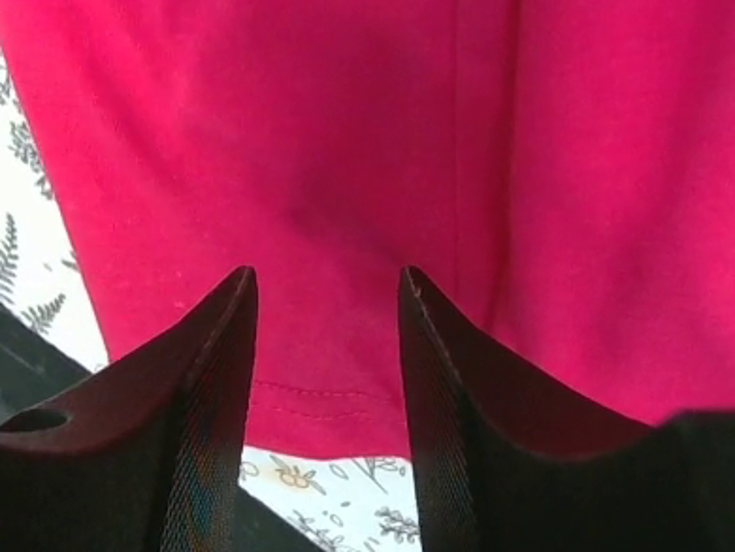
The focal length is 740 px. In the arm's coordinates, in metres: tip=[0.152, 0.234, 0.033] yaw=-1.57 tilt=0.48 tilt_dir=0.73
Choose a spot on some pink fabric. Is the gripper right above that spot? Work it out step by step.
Pink fabric: at (547, 19)
Where the gripper would land: (351, 238)
Error right in the image ≈ 0.035 m
Error up in the image ≈ 0.054 m
Image right, in the arm's axes = (cos(yaw), sin(yaw)) = (cos(-1.57), sin(-1.57)) = (0.001, -1.000)
Image up, in the arm's axes = (-sin(yaw), cos(yaw)) = (1.000, 0.001)
Move = error right × image right + error up × image up = 0.035 × (0.001, -1.000) + 0.054 × (1.000, 0.001) = (0.054, -0.035) m
New position = tip + move = (0.152, 0.234) + (0.054, -0.035) = (0.206, 0.199) m
Distance to move = √(0.054² + (-0.035)²) = 0.064 m
Lined up (within 0.02 m)? 0.064 ≥ 0.02, so no
